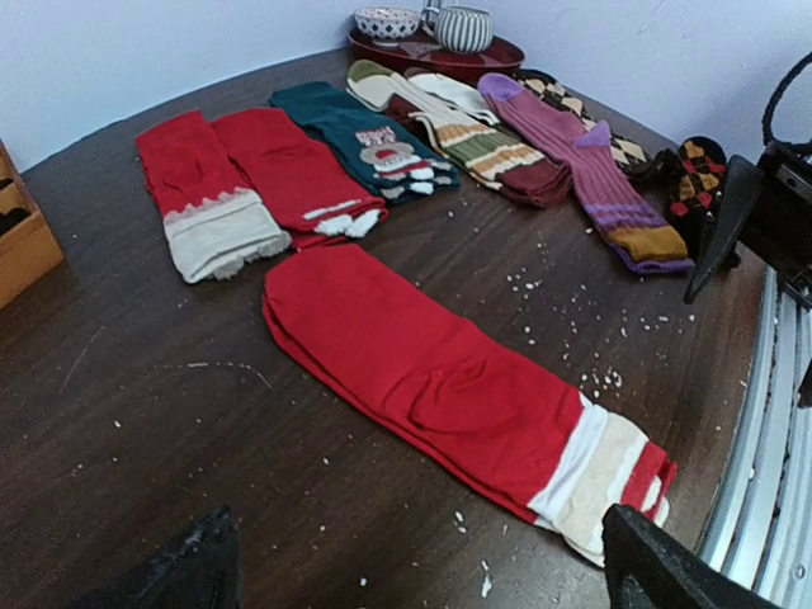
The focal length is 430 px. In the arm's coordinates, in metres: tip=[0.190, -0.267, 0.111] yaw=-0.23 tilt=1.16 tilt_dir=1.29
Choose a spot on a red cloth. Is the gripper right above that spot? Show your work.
Red cloth: pixel (294, 171)
Where the gripper would land: (396, 578)
Offset right in the picture ≈ -0.100 m
Offset up in the picture ≈ 0.291 m
Picture right, in the arm's axes = (cos(yaw), sin(yaw)) = (cos(-0.23), sin(-0.23)) = (0.974, -0.228)
Picture up, in the arm's axes = (-sin(yaw), cos(yaw)) = (0.228, 0.974)
Move = offset right * picture right + offset up * picture up = -0.100 * (0.974, -0.228) + 0.291 * (0.228, 0.974) = (-0.031, 0.306) m
New position = tip + move = (0.190, -0.267) + (-0.031, 0.306) = (0.159, 0.039) m
Distance to move = sqrt((-0.031)^2 + 0.306^2) = 0.308 m
Lined up (within 0.02 m)? 0.308 >= 0.02, so no
